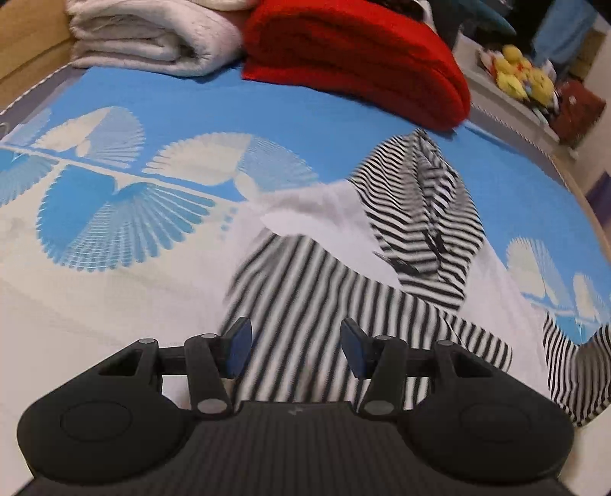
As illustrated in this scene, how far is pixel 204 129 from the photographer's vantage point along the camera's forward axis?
1.437 ft

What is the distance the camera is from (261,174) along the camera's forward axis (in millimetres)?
396

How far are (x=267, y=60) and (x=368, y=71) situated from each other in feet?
0.78

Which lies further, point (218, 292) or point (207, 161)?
point (207, 161)

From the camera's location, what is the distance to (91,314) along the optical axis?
0.23 meters

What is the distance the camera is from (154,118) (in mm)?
434

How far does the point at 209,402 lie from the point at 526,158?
4.003 feet

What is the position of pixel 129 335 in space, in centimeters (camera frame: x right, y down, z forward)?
(-16.5, 8.1, 23.6)

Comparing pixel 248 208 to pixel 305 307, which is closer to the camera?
pixel 305 307

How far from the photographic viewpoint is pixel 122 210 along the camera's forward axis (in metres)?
0.31

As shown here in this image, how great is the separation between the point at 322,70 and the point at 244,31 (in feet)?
0.69

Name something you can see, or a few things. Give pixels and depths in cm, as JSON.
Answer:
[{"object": "folded red blanket", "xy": [363, 61], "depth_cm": 51.2}, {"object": "folded white blanket", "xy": [152, 34], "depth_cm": 46.9}, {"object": "blue-and-white patterned bed sheet", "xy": [160, 213], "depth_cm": 32.4}, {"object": "black-and-white striped garment", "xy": [343, 282], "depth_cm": 31.5}]

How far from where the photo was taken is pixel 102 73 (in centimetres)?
49.7

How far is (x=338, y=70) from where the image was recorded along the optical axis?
1.818 feet

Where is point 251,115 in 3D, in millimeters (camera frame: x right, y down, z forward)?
(-87, -265, 487)

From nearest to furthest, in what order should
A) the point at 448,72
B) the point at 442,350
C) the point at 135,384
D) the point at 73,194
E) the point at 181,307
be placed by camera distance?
the point at 135,384, the point at 442,350, the point at 181,307, the point at 73,194, the point at 448,72

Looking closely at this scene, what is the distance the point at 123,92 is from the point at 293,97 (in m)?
0.39

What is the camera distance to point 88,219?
0.29 meters
